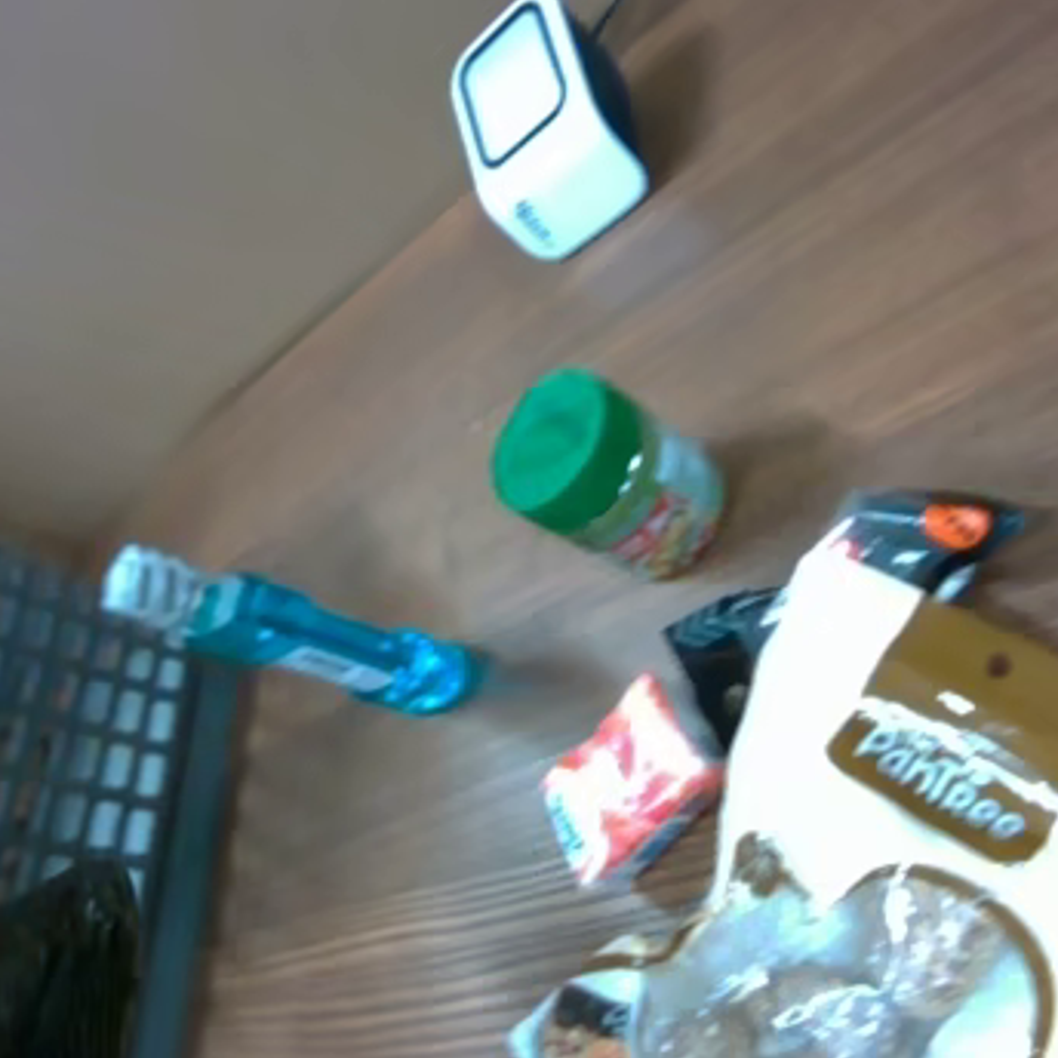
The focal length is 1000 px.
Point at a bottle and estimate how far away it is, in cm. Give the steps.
Position in the image: (244, 619)
Edge pixels: (107, 580), (473, 685)
Size in the image = √((473 − 107)² + (685 − 580)²) = 381 px
Physical size ≈ 17.7 cm
Depth = focal length × physical size ÷ size in the image = 1000 × 17.7 ÷ 381 = 46.5 cm
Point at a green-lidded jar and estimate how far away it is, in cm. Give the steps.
Position in the image: (601, 472)
Edge pixels: (511, 419), (712, 533)
Size in the image = √((712 − 511)² + (533 − 419)²) = 231 px
Physical size ≈ 9.8 cm
Depth = focal length × physical size ÷ size in the image = 1000 × 9.8 ÷ 231 = 42.4 cm
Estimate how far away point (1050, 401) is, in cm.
35.3
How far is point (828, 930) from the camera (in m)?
0.315
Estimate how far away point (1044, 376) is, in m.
0.357
